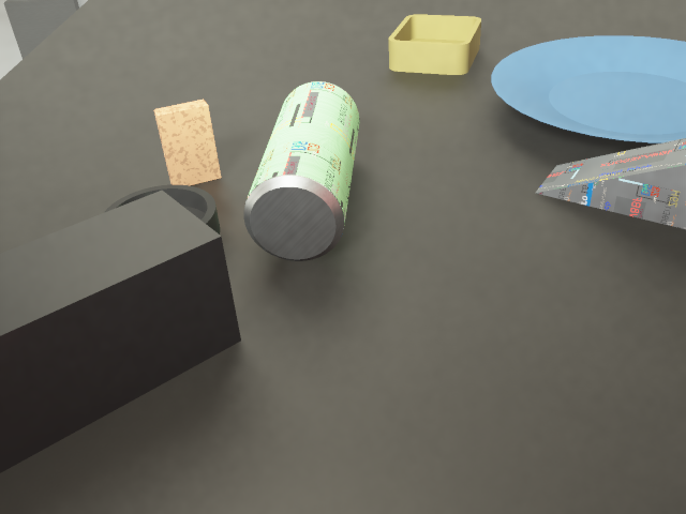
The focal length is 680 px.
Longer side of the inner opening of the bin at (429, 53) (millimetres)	72
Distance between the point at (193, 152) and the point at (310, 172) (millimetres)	122
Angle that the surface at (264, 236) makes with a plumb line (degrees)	0
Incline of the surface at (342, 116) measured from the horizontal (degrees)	47
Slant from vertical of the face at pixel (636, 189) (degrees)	0
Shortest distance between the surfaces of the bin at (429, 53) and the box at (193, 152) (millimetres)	216
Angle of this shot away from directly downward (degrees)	54
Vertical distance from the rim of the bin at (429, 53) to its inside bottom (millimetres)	21
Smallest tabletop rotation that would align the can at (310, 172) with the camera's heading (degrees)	7
